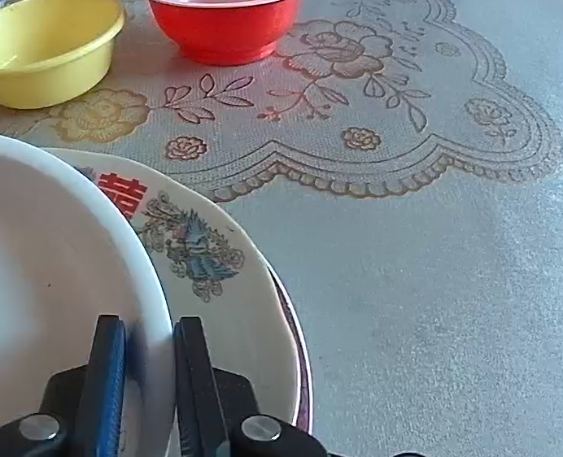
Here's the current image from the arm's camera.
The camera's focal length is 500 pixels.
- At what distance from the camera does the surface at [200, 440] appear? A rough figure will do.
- Close to 3 inches.
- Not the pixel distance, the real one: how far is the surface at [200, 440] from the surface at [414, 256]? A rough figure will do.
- 6 inches or so.
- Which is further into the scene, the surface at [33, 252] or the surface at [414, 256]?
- It would be the surface at [414, 256].
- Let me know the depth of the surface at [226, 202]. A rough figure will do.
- The surface at [226, 202] sits about 9 inches away.
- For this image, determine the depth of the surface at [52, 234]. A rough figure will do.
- 5 inches or so.
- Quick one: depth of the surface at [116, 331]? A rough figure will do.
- Around 4 inches.
